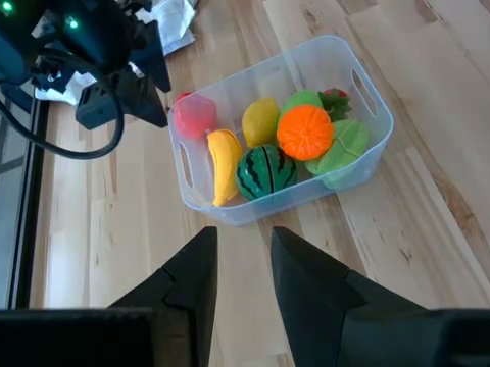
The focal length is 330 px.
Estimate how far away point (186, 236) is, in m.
0.383
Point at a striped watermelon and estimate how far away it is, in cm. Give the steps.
Pixel: (265, 174)
Endpoints: (257, 147), (272, 192)
Span in the image = √((272 − 257)² + (192 − 147)²) = 47 px
Real span ≈ 4.9 cm
Depth = focal length × real span / span in the image = 330 × 4.9 / 47 = 34.4 cm
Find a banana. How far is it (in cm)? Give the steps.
Pixel: (225, 148)
Endpoints: (223, 130), (230, 199)
Span in the image = √((230 − 223)² + (199 − 130)²) = 69 px
Real span ≈ 7.7 cm
Depth = focal length × real span / span in the image = 330 × 7.7 / 69 = 36.8 cm
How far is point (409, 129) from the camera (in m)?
0.345
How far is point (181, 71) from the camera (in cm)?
50.9
